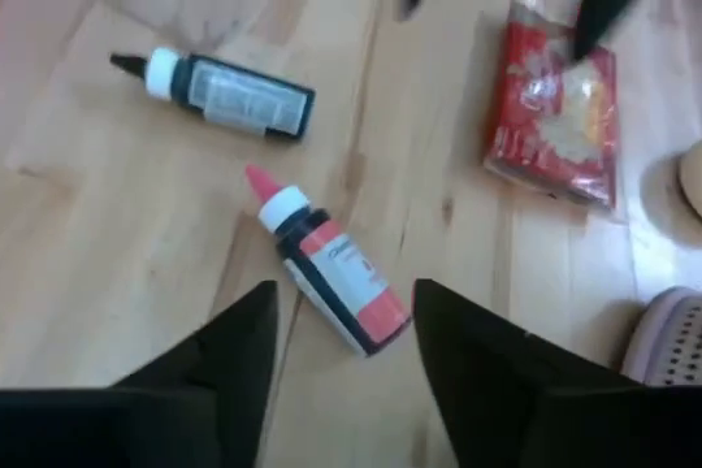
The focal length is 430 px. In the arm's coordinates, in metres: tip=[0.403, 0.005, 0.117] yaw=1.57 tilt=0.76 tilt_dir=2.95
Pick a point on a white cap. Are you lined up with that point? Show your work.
White cap: at (284, 208)
Where the gripper would land if lowered straight down: (292, 355)
Gap right in the picture: about -0.011 m
Gap up in the picture: about 0.069 m
Picture right, in the arm's axes = (cos(yaw), sin(yaw)) = (cos(1.57), sin(1.57)) = (0.001, 1.000)
Picture up, in the arm's axes = (-sin(yaw), cos(yaw)) = (-1.000, 0.001)
Move = gap right * picture right + gap up * picture up = -0.011 * (0.001, 1.000) + 0.069 * (-1.000, 0.001) = (-0.069, -0.011) m
Goal = tip + move = (0.403, 0.005) + (-0.069, -0.011) = (0.334, -0.006) m
Distance to move = sqrt((-0.069)^2 + (-0.011)^2) = 0.070 m
Lined up (within 0.02 m)? 0.070 >= 0.02, so no
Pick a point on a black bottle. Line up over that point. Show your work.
Black bottle: at (232, 90)
Where the gripper would land if lowered straight down: (292, 355)
Gap right in the picture: about -0.042 m
Gap up in the picture: about 0.138 m
Picture right, in the arm's axes = (cos(yaw), sin(yaw)) = (cos(1.57), sin(1.57)) = (0.001, 1.000)
Picture up, in the arm's axes = (-sin(yaw), cos(yaw)) = (-1.000, 0.001)
Move = gap right * picture right + gap up * picture up = -0.042 * (0.001, 1.000) + 0.138 * (-1.000, 0.001) = (-0.138, -0.042) m
Goal = tip + move = (0.403, 0.005) + (-0.138, -0.042) = (0.265, -0.037) m
Distance to move = sqrt((-0.138)^2 + (-0.042)^2) = 0.144 m
Lined up before the move (within 0.02 m)? 0.144 >= 0.02, so no
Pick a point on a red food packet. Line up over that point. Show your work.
Red food packet: at (551, 111)
Where the gripper would land if lowered straight down: (292, 355)
Gap right in the picture: about 0.181 m
Gap up in the picture: about 0.170 m
Picture right, in the arm's axes = (cos(yaw), sin(yaw)) = (cos(1.57), sin(1.57)) = (0.001, 1.000)
Picture up, in the arm's axes = (-sin(yaw), cos(yaw)) = (-1.000, 0.001)
Move = gap right * picture right + gap up * picture up = 0.181 * (0.001, 1.000) + 0.170 * (-1.000, 0.001) = (-0.170, 0.181) m
Goal = tip + move = (0.403, 0.005) + (-0.170, 0.181) = (0.233, 0.186) m
Distance to move = sqrt((-0.170)^2 + 0.181^2) = 0.248 m
Lined up before the move (within 0.02 m)? 0.248 >= 0.02, so no
